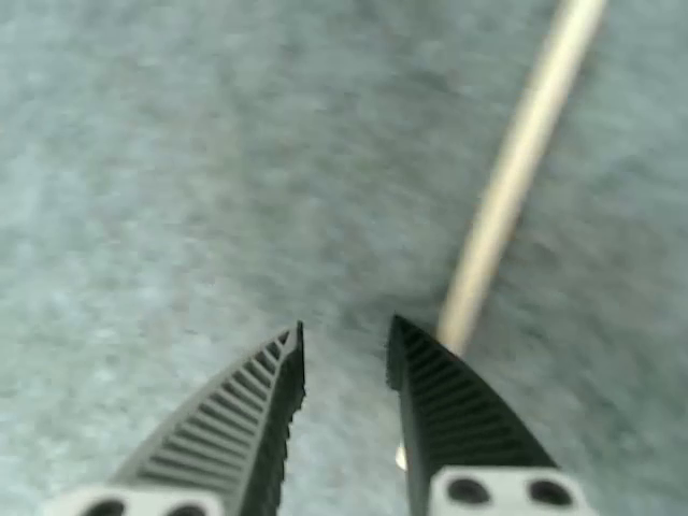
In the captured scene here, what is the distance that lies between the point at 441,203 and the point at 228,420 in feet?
0.22

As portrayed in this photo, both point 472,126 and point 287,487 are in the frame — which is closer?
point 472,126

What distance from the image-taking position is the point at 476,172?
11.2 centimetres

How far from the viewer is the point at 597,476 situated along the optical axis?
117 mm

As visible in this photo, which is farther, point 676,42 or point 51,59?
point 51,59

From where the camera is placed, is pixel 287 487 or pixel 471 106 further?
pixel 287 487

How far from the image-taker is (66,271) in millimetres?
138

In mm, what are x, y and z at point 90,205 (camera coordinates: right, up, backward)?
(-69, 14, -133)

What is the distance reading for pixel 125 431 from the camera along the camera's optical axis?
0.466ft

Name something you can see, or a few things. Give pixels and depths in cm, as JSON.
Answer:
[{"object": "chopstick", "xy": [516, 161], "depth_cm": 10.7}]

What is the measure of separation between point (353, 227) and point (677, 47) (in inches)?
3.08

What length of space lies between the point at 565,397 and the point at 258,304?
0.258 ft

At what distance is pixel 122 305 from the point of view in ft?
0.45

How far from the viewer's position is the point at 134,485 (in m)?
0.08

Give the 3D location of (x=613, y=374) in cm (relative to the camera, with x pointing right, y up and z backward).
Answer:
(6.2, -2.7, -11.2)

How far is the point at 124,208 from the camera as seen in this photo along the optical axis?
0.430 ft

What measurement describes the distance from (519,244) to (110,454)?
0.13 m

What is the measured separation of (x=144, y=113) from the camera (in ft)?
0.41
